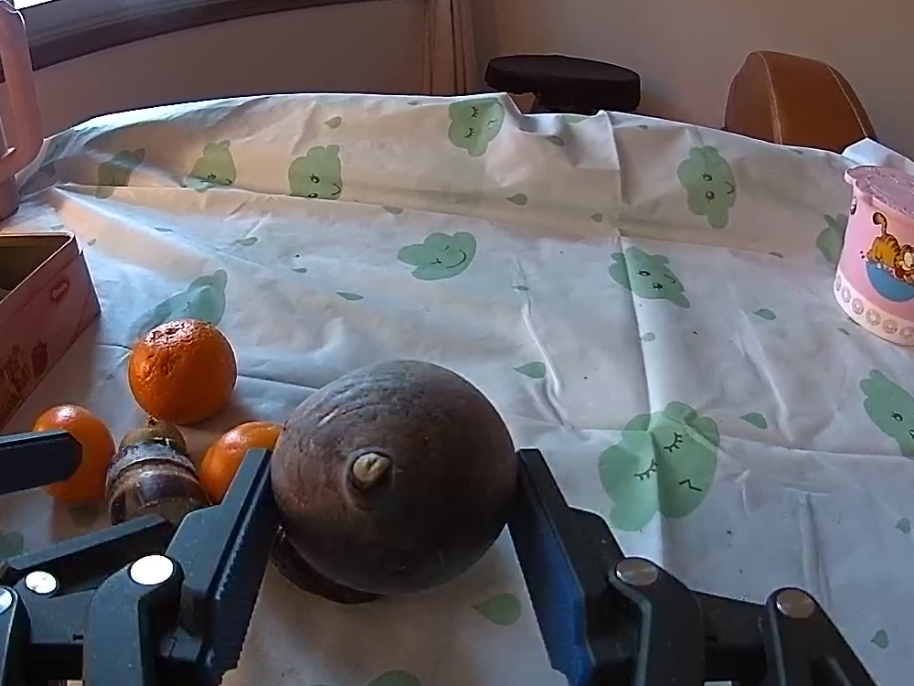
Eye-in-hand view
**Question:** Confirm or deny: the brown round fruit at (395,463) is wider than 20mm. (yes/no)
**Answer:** yes

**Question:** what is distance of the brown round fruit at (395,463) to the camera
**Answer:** I'd say 9.1cm.

